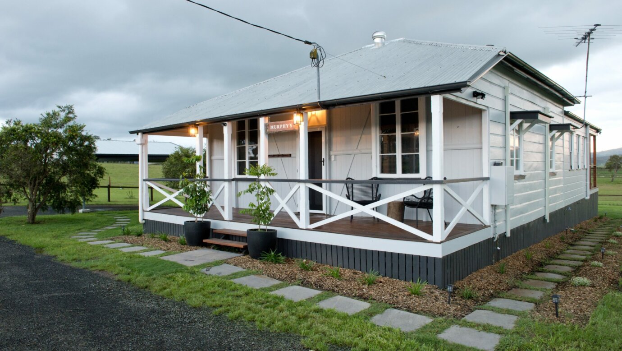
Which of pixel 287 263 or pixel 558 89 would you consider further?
pixel 558 89

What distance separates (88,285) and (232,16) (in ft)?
14.1

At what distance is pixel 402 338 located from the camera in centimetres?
335

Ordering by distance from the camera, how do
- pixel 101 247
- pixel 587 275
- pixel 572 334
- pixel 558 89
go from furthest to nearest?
1. pixel 558 89
2. pixel 101 247
3. pixel 587 275
4. pixel 572 334

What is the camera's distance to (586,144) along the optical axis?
13250 mm

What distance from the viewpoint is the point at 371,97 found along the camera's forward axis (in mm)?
5484

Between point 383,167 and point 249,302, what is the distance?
3904 millimetres

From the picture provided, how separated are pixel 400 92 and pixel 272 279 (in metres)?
2.94

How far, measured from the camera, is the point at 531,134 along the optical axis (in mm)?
8266

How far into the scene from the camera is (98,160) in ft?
47.7

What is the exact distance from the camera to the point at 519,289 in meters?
5.15

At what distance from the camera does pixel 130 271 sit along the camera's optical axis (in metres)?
5.69

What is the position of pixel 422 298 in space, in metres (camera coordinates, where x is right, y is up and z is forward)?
(1.23, -1.36, 4.44)

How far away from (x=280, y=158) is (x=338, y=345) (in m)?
6.39

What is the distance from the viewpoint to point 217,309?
4.11 metres

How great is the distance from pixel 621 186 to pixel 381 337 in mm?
39352

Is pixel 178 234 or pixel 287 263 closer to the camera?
pixel 287 263

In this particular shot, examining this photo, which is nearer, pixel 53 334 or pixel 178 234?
pixel 53 334

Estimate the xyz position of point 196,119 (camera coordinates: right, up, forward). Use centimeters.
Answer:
(-241, 118, 852)

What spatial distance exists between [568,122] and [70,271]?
12658 millimetres

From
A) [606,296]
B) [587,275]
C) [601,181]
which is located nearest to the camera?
[606,296]

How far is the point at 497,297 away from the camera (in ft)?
15.8

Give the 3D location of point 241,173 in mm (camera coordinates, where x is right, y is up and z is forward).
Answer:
(-1741, 51, 10086)
